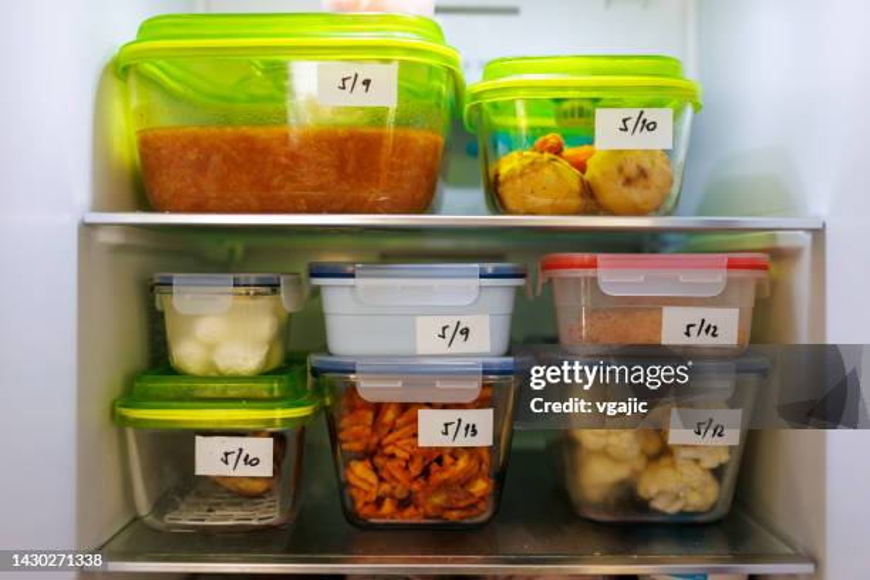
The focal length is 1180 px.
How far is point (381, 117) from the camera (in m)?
0.813
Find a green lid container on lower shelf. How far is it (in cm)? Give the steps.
Position in the image: (218, 401)
Opposite edges: (114, 404), (319, 398)
Size in pixels = √((319 − 114)² + (404 − 398)²) = 205 px
Actual size ≈ 14.5 cm
Distance = focal length × actual size ÷ size in pixels = 1180 × 14.5 ÷ 205 = 83.5 cm
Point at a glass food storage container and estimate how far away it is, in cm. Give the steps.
Position in the image: (290, 111)
Opposite edges: (128, 111), (452, 111)
Size in pixels = 452 − 128 = 324 px
Actual size ≈ 22.5 cm
Distance = focal length × actual size ÷ size in pixels = 1180 × 22.5 ÷ 324 = 81.9 cm
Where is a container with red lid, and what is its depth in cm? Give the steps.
Position in the image: (654, 302)
Opposite edges: (555, 299), (765, 293)
Size in pixels = √((765 − 555)² + (299 − 293)²) = 210 px
Actual size ≈ 14.7 cm
Distance = focal length × actual size ÷ size in pixels = 1180 × 14.7 ÷ 210 = 82.6 cm
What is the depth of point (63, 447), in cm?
76.1
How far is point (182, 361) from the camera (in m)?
0.847
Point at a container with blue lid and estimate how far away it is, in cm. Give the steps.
Position in the image: (417, 309)
Opposite edges: (323, 306), (511, 309)
Size in pixels = √((511 − 323)² + (309 − 306)²) = 188 px
Actual size ≈ 13.0 cm
Distance = focal length × actual size ÷ size in pixels = 1180 × 13.0 ÷ 188 = 81.6 cm
